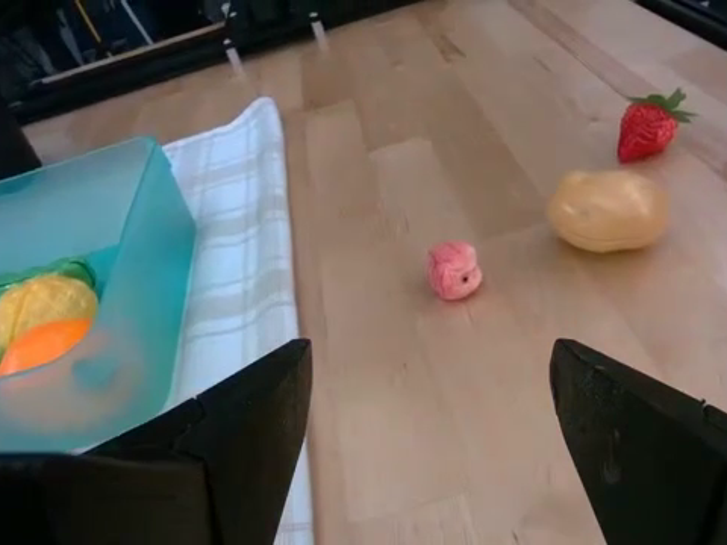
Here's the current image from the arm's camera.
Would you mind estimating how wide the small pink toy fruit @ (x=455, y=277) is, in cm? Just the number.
2.4
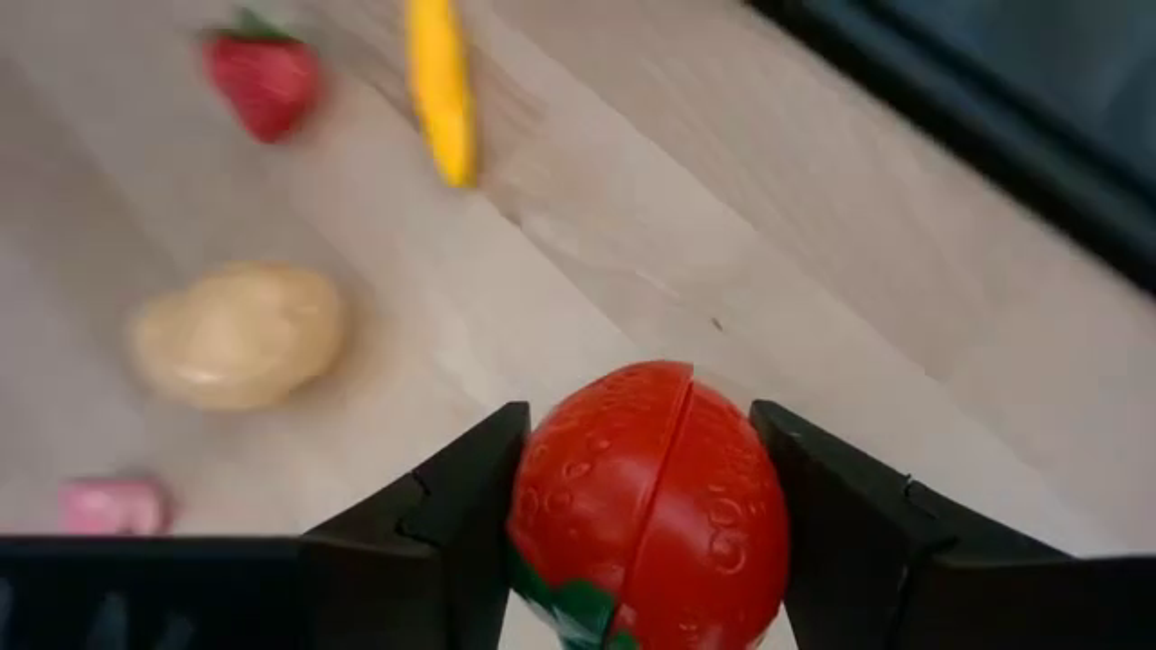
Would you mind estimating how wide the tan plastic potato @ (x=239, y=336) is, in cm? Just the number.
4.0
